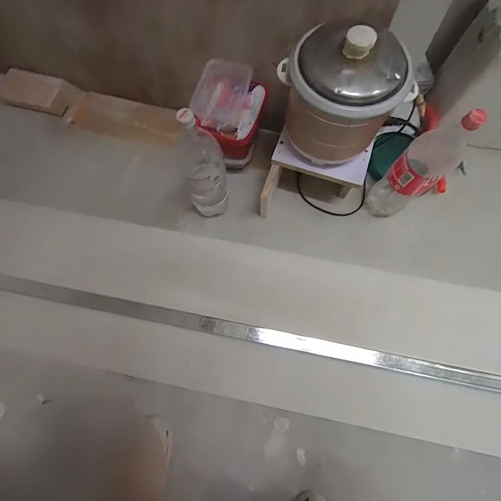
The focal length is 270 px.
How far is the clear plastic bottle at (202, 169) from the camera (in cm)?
60.9
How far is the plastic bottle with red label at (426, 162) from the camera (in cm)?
62.0
